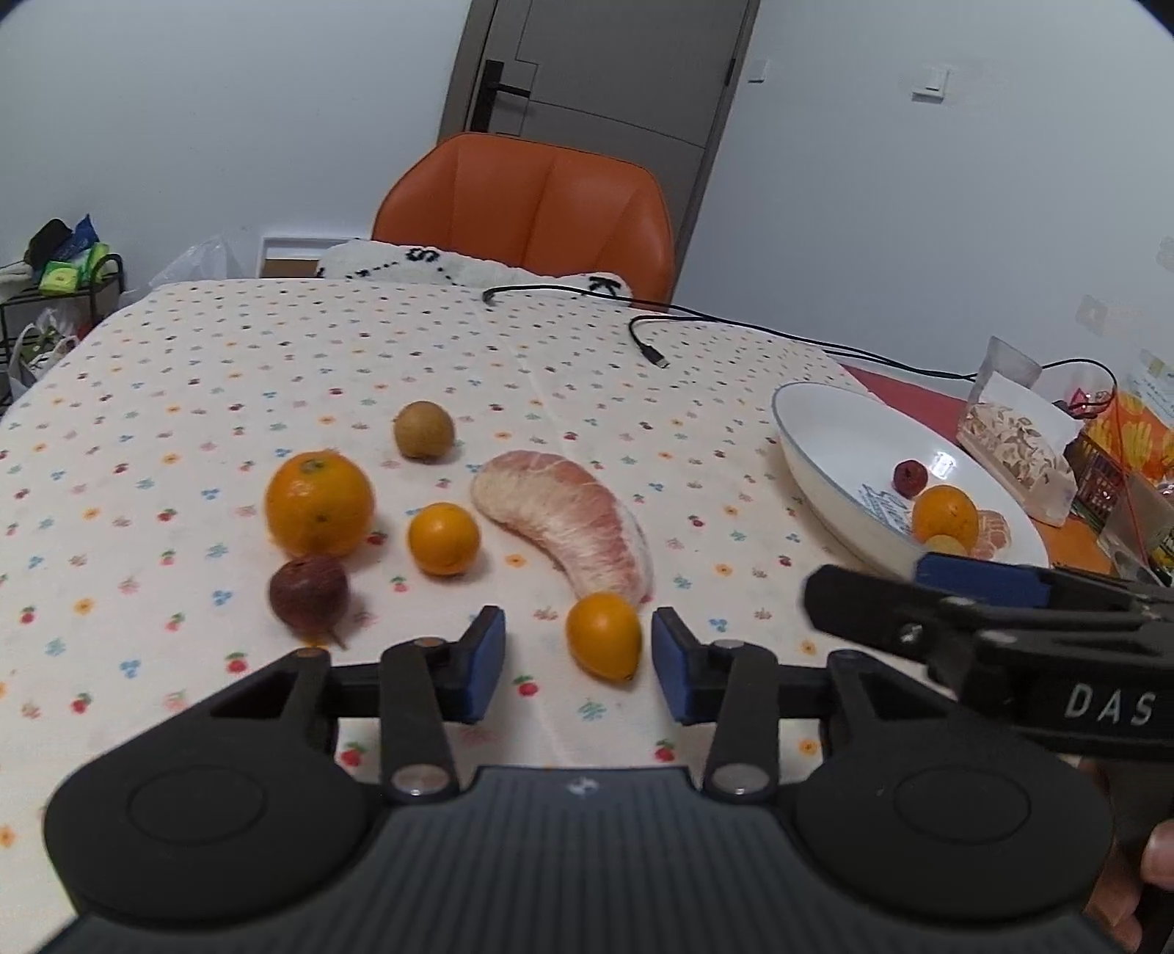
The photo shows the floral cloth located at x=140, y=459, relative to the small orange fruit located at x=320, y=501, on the left.
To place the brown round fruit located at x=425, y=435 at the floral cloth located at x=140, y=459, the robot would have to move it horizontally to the left in the image.
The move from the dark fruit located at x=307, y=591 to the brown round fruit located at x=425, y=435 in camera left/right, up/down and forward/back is 0.012 meters to the right, 0.053 meters up and 0.088 meters forward.
